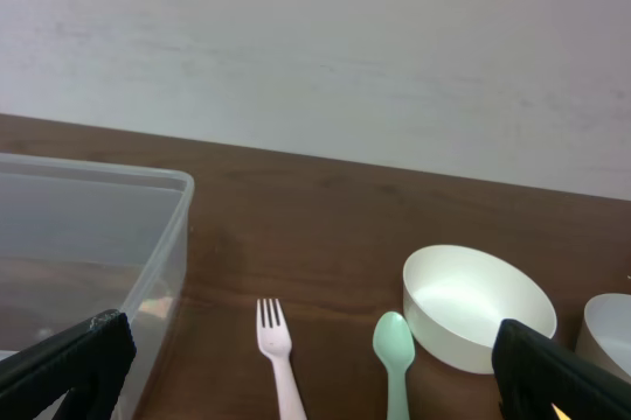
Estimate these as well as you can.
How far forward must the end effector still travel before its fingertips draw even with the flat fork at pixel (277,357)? 139 millimeters ahead.
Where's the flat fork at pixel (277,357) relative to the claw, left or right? Left, I think.
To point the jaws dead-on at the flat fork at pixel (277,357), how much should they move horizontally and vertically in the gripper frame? Go 23 millimeters to the left and 148 millimeters down.
